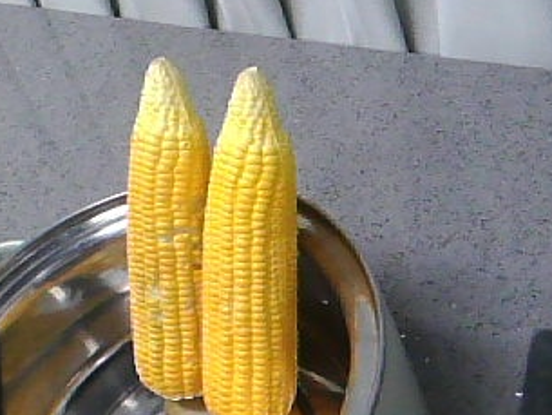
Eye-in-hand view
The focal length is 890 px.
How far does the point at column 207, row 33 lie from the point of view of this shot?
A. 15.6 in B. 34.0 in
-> B.
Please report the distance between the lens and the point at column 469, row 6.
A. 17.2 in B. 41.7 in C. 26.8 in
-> C.
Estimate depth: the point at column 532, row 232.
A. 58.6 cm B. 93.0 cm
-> A.
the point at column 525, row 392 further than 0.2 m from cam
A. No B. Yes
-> A.
